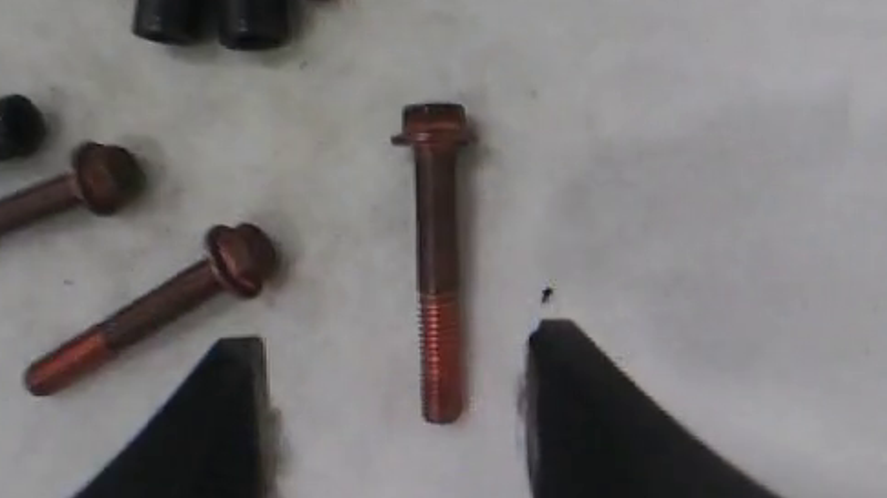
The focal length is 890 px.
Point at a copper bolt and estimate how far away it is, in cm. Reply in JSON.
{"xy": [437, 132], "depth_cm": 20.4}
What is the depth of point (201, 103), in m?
0.23
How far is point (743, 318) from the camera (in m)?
0.20
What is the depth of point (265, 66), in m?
0.23
